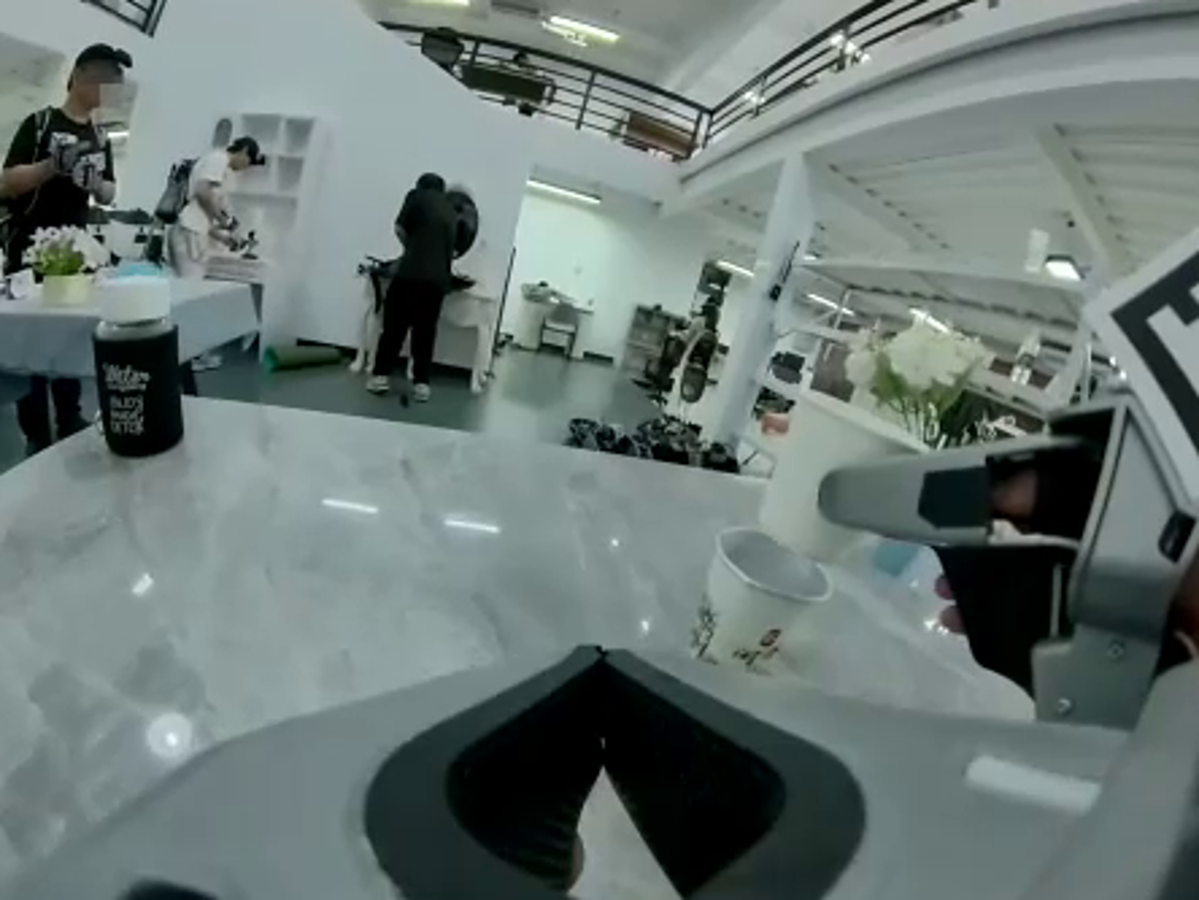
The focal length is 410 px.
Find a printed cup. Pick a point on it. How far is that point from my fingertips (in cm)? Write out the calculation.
Where the fingertips would meet: at (632, 638), depth: about 11.0 cm
Printed cup: at (762, 604), depth: about 21.0 cm
Ahead = object depth - fingertip depth = 21.0 - 11.0 = 10.0 cm
Right of the fingertips: about 7.9 cm
Down from the fingertips: about 3.2 cm
Straight-line distance = sqrt(ahead^2 + right^2 + down^2) = sqrt(10.0^2 + 7.9^2 + 3.2^2) = 13.1 cm
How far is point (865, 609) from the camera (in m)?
0.358
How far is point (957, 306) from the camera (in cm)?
185.8
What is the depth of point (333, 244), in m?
2.671
